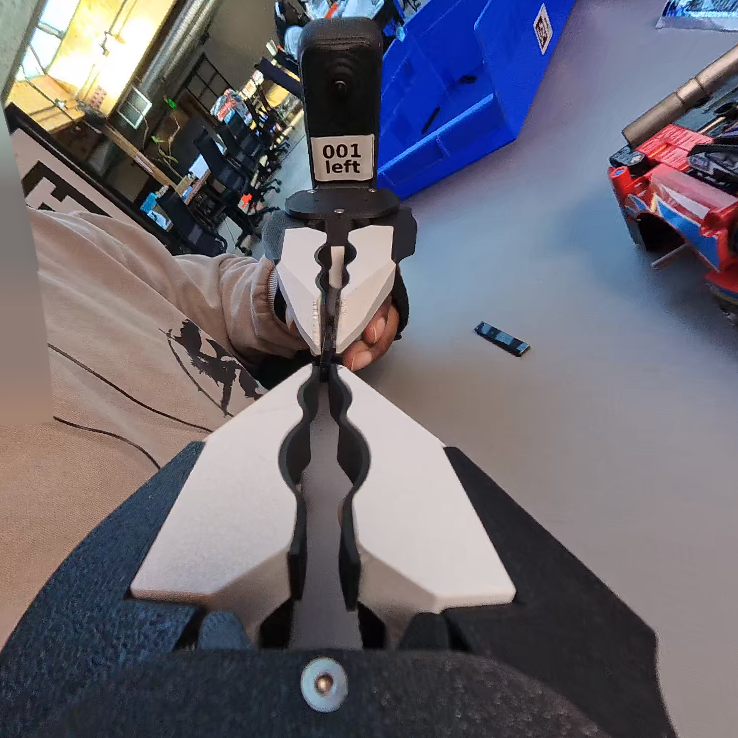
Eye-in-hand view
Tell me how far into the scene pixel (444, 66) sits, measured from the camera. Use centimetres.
64.4
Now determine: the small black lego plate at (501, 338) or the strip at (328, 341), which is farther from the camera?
small black lego plate
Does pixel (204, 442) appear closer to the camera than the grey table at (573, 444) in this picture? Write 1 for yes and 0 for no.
1
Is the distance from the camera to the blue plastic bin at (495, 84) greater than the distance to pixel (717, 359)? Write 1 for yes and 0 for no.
1
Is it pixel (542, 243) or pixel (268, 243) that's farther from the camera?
pixel (542, 243)
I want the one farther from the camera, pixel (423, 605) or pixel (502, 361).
pixel (502, 361)
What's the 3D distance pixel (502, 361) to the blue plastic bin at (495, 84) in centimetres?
27.0
